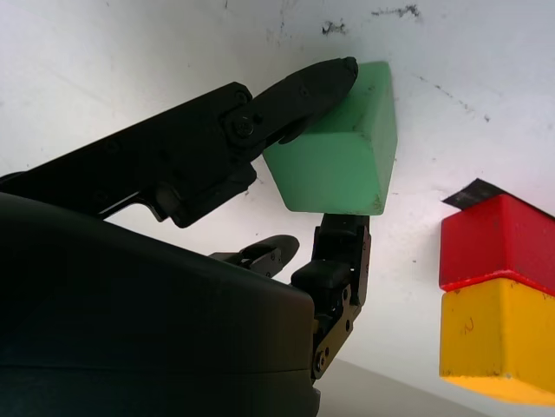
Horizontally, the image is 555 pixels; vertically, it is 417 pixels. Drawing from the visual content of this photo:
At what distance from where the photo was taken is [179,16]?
0.157 m

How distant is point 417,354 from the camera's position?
0.545 m

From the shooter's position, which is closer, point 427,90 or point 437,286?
point 427,90

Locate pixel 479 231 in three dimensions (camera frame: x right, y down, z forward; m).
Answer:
(0.112, 0.013, 0.196)

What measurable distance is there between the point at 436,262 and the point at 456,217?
0.076m

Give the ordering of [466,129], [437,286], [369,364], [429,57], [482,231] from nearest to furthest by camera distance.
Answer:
[429,57] < [466,129] < [482,231] < [437,286] < [369,364]

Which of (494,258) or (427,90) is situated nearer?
(427,90)

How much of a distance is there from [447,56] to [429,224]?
5.12 inches

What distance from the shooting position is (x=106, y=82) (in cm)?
20.9

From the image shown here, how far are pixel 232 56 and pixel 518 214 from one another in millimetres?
175

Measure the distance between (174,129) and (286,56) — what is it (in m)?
0.098

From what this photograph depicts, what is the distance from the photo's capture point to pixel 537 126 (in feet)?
0.500

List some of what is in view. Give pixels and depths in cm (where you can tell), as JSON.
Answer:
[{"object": "red block", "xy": [494, 239], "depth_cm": 18.3}, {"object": "green block", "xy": [338, 160]}, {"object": "yellow block", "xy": [494, 334], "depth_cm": 16.4}]

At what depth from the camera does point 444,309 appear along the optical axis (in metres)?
0.204

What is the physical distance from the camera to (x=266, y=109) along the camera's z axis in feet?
0.310

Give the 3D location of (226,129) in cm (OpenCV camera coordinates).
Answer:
(-1.5, -2.0, 8.8)

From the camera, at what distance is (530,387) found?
15.3 cm

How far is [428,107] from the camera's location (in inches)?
6.31
